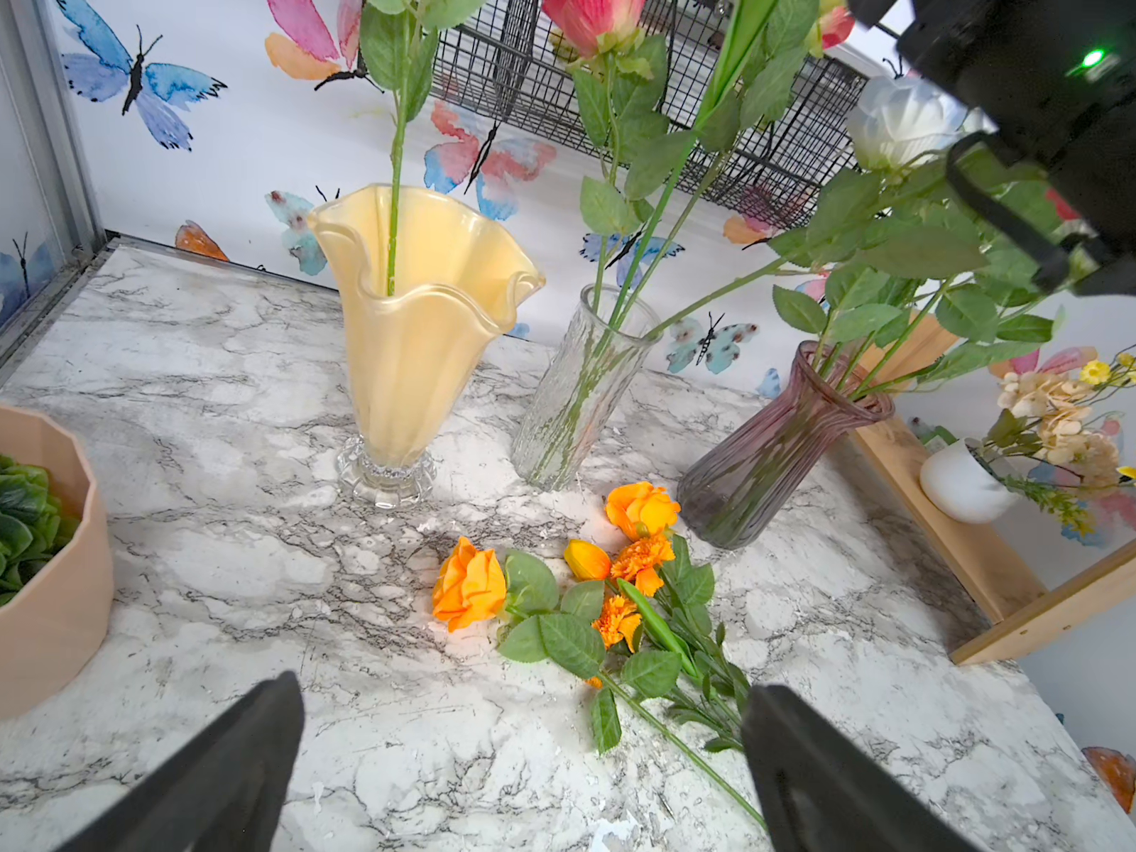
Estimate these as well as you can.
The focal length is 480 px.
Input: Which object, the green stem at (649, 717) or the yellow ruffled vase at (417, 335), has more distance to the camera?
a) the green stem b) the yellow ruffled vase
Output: a)
